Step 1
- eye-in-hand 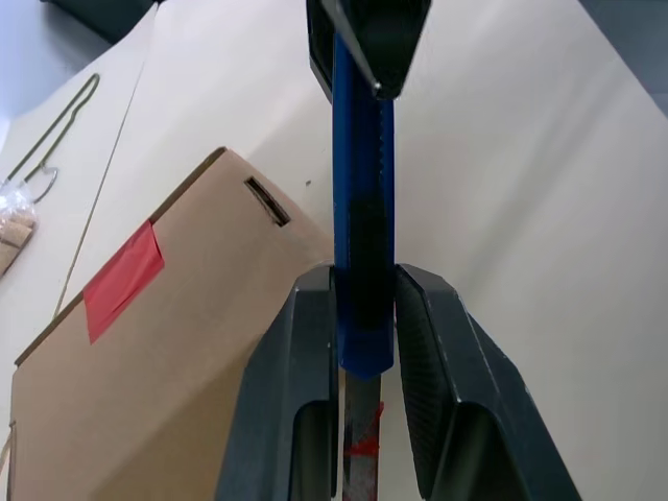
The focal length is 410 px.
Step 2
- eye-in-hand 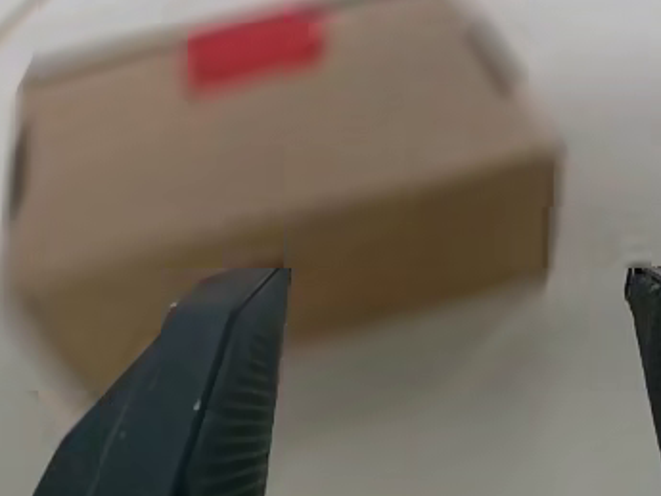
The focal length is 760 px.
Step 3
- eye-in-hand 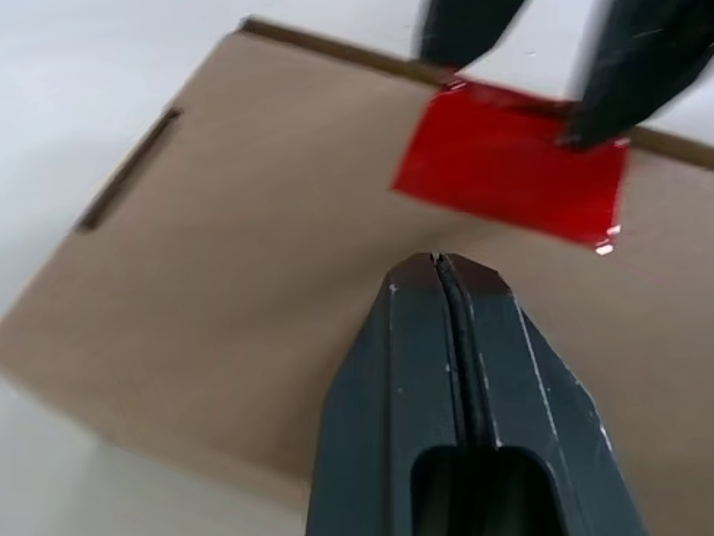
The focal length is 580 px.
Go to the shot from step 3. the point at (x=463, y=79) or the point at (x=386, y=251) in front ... The point at (x=386, y=251).
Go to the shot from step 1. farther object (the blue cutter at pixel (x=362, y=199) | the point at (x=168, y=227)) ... The point at (x=168, y=227).
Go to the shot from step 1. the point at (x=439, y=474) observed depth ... 6.4 centimetres.
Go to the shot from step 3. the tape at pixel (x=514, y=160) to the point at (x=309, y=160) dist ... 4.2 centimetres.
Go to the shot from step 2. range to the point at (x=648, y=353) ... 9.7 centimetres.
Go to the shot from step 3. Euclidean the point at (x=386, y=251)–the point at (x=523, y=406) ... 5.2 centimetres.
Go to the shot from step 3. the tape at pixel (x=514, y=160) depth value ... 11.4 centimetres.
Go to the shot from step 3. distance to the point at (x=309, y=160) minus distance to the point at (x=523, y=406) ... 5.9 centimetres.
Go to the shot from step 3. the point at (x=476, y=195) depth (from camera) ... 11.1 centimetres.
